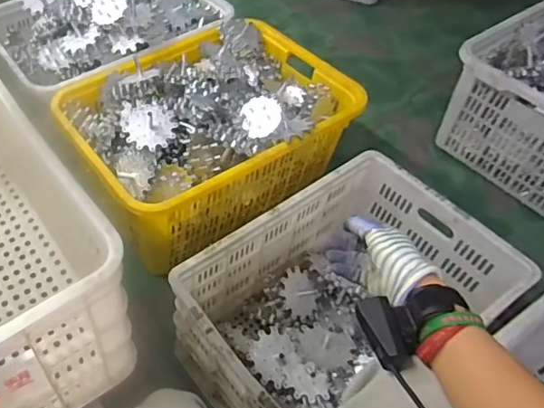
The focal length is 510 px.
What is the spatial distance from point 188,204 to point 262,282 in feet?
0.97

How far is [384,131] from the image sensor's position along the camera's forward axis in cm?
194.0

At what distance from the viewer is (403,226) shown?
1.41 meters

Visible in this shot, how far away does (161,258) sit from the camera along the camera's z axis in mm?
1434

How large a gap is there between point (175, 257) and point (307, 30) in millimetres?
1460

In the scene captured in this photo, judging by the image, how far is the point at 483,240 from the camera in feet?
4.10

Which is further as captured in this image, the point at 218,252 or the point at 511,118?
the point at 511,118

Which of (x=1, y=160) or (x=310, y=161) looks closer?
(x=1, y=160)

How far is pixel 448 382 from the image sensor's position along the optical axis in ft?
1.65

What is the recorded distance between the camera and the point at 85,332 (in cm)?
54.1

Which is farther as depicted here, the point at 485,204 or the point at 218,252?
the point at 485,204

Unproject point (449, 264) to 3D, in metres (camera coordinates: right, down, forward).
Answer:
(0.400, 0.145, 1.349)

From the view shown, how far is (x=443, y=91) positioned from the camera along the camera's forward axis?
6.572 ft

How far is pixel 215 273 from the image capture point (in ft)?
3.97

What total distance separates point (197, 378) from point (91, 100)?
874 millimetres

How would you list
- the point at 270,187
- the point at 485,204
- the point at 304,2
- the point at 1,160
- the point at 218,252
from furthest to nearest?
1. the point at 304,2
2. the point at 485,204
3. the point at 270,187
4. the point at 218,252
5. the point at 1,160

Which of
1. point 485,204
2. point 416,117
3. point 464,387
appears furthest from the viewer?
point 416,117

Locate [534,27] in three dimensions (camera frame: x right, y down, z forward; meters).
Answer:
(0.739, -0.522, 1.727)

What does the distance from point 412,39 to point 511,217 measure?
801mm

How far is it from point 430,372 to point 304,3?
2.23 meters

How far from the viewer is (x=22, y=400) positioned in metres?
0.54

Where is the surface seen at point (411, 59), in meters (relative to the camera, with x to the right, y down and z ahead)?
(0.495, -0.549, 2.099)

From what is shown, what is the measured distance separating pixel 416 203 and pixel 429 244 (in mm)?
112
